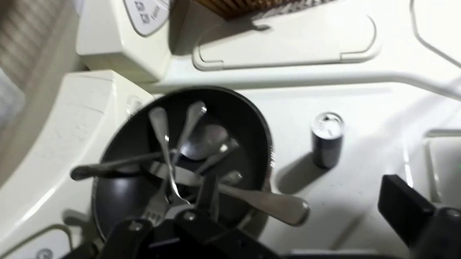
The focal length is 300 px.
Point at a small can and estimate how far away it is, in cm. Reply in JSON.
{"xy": [327, 142], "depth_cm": 34.8}
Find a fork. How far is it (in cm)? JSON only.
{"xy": [156, 209], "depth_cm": 32.5}
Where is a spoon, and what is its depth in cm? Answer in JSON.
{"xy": [204, 142], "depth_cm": 34.4}
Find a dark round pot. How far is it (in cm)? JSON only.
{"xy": [247, 123], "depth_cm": 32.6}
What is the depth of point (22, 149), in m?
0.644
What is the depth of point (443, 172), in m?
0.392
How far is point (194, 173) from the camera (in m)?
0.321
